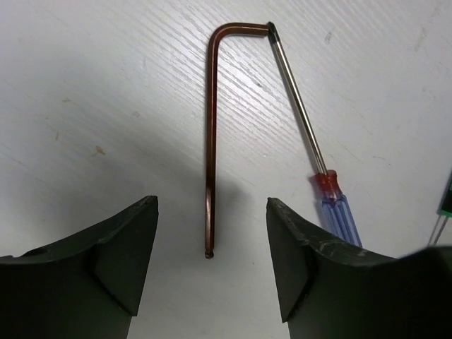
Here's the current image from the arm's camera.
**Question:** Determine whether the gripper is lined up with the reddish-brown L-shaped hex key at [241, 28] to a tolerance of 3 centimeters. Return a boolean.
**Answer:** false

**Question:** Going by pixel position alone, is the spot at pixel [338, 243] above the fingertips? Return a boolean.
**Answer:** false

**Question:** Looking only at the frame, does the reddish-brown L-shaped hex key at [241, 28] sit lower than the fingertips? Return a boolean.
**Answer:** false

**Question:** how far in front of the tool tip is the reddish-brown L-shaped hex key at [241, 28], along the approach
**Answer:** around 8 centimeters

